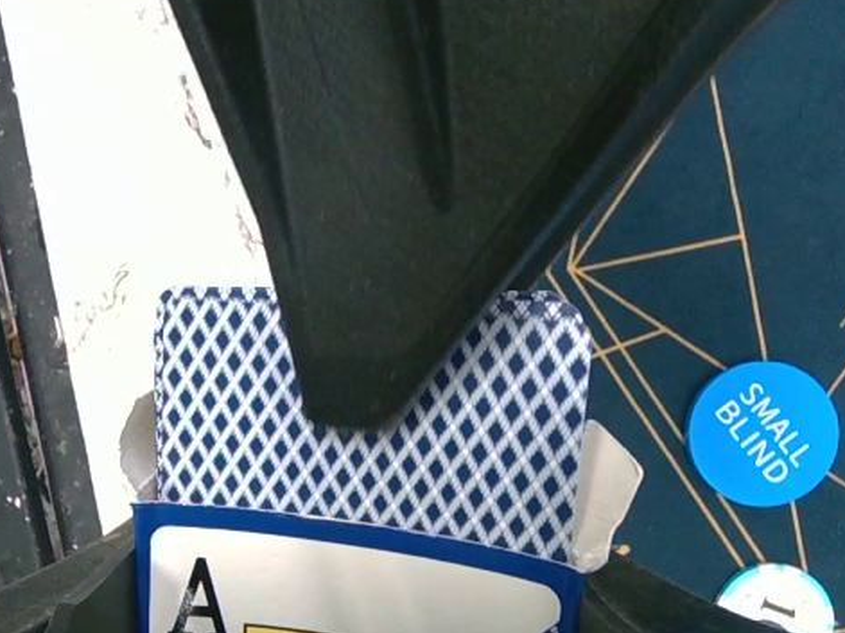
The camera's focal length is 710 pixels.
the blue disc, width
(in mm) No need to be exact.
51
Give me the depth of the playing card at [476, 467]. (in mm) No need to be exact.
94
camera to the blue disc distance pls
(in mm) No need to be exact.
240
